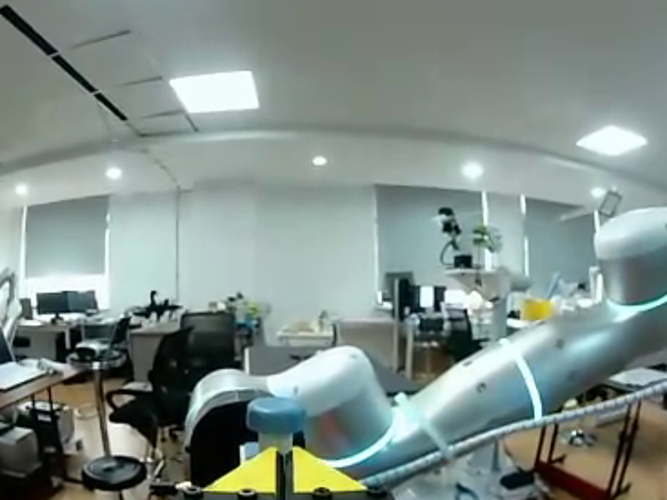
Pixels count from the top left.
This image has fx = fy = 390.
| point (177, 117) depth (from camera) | 301.9 centimetres |
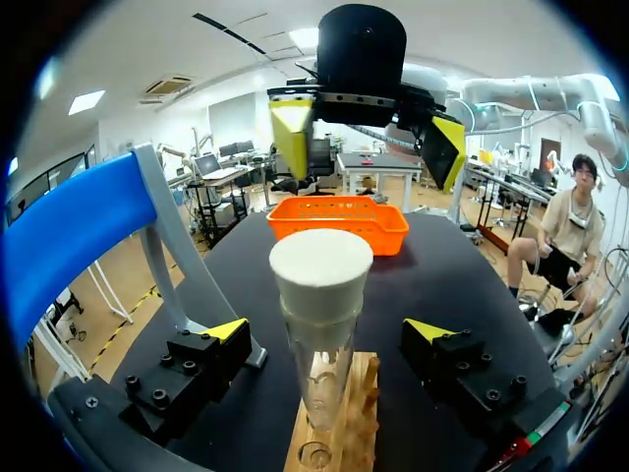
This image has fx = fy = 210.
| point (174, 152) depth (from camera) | 189.3 centimetres |
